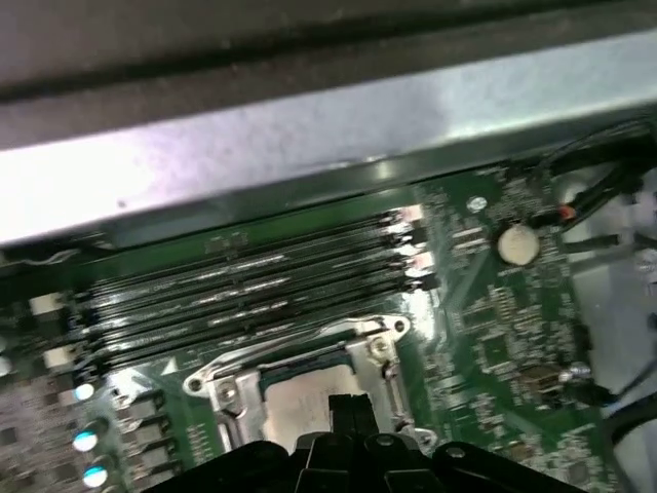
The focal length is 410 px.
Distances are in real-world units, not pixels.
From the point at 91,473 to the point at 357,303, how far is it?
12.8cm

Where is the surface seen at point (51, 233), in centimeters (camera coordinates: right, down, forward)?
(-2.1, -0.1, 3.0)

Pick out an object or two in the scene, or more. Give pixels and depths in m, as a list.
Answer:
- motherboard socket [307, 385]: 0.176 m

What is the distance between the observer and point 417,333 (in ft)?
0.629

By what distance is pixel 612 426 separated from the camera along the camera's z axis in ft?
0.626

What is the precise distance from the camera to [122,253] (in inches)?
6.68

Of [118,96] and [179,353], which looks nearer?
[118,96]

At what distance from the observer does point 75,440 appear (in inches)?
6.26

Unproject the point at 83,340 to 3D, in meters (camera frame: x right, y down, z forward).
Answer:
(-0.095, 0.035, 0.158)

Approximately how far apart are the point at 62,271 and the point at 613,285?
10.91 inches

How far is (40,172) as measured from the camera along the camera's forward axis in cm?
3.0

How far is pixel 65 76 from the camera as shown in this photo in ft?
0.095

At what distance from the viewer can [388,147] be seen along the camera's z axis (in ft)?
0.113

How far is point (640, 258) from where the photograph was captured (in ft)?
0.747

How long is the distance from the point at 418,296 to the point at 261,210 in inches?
3.29

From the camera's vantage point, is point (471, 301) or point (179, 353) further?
point (471, 301)

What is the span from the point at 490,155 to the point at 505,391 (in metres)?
0.114
